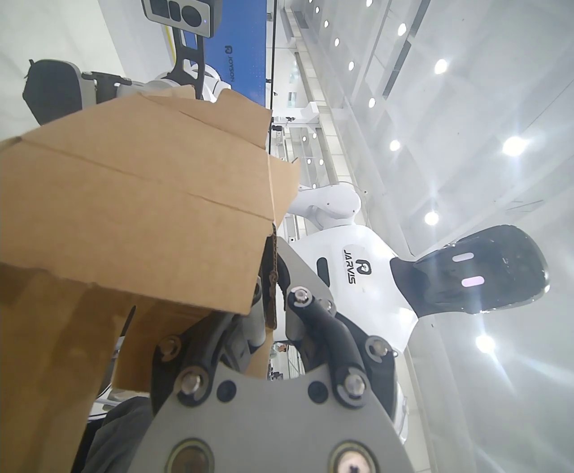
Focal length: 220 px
Query: From where this photo was taken, how far away is the spot at pixel 278,72? [centimetres] Use a full sentence.
Result: The picture puts the spot at pixel 278,72 at a depth of 582 centimetres.
Query: Quick one: depth of the spot at pixel 354,213? [centimetres] Use a full sentence.
Result: The distance between the lens and the spot at pixel 354,213 is 57 centimetres.
Query: How far back from the lens is the spot at pixel 112,433? [centimetres] Use a full sentence.
Result: The spot at pixel 112,433 appears at a camera distance of 37 centimetres.
Query: Estimate how far from the lens the spot at pixel 386,16 is. [centimetres] Use a full sentence.
Result: The z-distance from the camera to the spot at pixel 386,16 is 400 centimetres.
Query: quick q: the spot at pixel 492,124 under 500 centimetres from the cam? Answer yes or no.
Result: yes
Query: Estimate how far the spot at pixel 112,433 lies from the spot at pixel 261,22 in the physical scene. [centimetres] Use a full sentence.
Result: The estimated distance from the spot at pixel 112,433 to the spot at pixel 261,22 is 328 centimetres.
